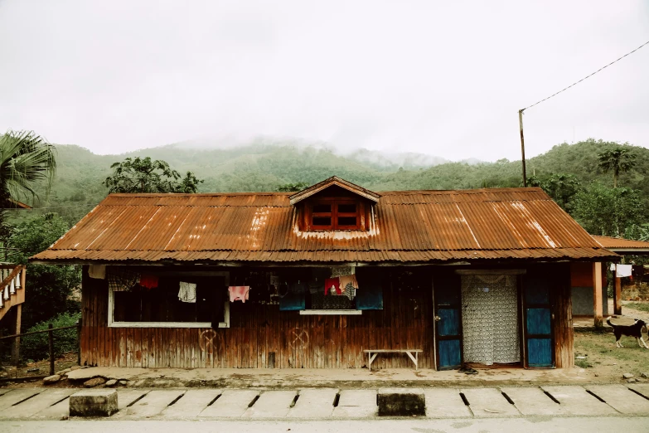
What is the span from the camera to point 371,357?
11508 mm

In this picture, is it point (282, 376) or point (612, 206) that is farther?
point (612, 206)

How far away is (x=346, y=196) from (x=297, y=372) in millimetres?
4826

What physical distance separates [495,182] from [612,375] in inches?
1668

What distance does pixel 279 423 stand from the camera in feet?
26.7

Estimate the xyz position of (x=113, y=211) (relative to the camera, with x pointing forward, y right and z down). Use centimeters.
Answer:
(1394, -651, -17)

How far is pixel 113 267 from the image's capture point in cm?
1182

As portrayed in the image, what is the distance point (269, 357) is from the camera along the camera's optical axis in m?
11.8

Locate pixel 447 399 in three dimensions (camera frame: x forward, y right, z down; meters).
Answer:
(9.21, 2.50, 3.72)

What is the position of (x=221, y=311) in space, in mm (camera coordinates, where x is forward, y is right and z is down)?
(11898, -2703, 2496)

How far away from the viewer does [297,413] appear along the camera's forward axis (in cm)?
861

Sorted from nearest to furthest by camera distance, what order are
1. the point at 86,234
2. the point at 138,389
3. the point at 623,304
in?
the point at 138,389, the point at 86,234, the point at 623,304

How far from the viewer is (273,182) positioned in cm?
6450

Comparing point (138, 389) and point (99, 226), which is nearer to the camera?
point (138, 389)

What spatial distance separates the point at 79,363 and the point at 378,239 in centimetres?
864

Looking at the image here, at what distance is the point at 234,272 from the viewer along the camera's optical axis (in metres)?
11.9

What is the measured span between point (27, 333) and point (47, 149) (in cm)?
474

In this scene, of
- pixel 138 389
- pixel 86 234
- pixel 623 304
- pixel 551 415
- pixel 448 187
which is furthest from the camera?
pixel 448 187

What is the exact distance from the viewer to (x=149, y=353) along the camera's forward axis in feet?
39.2

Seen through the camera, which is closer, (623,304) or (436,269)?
(436,269)

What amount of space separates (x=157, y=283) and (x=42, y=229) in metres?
13.4

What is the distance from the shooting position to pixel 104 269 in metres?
11.7

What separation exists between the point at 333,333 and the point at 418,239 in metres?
3.31
